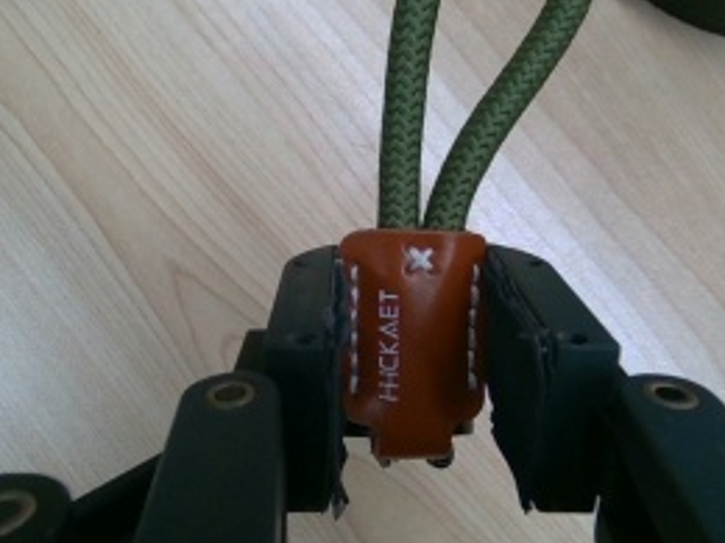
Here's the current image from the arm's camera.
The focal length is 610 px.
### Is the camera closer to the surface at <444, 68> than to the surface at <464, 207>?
nope

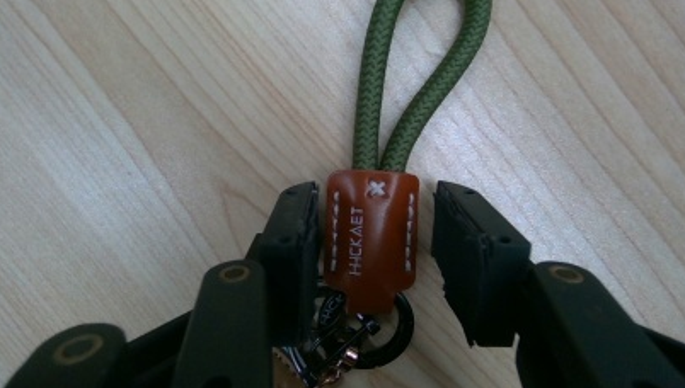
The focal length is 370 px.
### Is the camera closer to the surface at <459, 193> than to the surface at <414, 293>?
yep

